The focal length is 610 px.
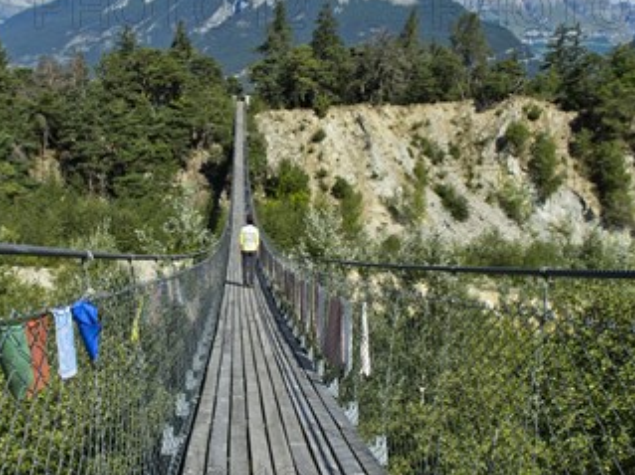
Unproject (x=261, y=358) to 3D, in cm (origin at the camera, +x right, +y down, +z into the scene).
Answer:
(-61, 129, 656)

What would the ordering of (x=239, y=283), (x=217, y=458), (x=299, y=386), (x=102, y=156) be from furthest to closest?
(x=102, y=156) → (x=239, y=283) → (x=299, y=386) → (x=217, y=458)

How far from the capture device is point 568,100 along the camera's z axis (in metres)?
42.4

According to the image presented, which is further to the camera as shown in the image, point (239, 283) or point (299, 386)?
point (239, 283)

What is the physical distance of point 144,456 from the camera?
10.4 ft

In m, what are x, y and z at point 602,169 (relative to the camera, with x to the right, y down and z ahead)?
(17.26, -4.26, 40.65)

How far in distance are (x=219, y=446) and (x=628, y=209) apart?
41.2 metres

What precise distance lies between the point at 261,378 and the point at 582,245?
118ft

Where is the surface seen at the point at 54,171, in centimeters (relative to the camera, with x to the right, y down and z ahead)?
(-1564, -389, 3453)

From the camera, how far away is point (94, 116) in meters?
34.2

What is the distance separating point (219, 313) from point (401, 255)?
73.8ft

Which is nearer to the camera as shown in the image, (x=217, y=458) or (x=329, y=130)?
(x=217, y=458)

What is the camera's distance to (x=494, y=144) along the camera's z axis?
135ft

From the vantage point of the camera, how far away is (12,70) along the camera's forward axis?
40.6m

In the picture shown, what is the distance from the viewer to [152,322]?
3635 millimetres

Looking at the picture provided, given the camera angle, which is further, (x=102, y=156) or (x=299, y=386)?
(x=102, y=156)

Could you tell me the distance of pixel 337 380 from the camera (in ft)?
17.7

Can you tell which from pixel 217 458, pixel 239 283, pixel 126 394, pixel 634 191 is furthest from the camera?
pixel 634 191

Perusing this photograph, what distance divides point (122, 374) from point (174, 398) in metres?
1.44

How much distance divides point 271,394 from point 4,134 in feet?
98.0

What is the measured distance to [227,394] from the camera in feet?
16.9

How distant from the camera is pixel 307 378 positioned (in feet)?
19.0

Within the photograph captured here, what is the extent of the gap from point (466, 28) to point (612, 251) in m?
23.5
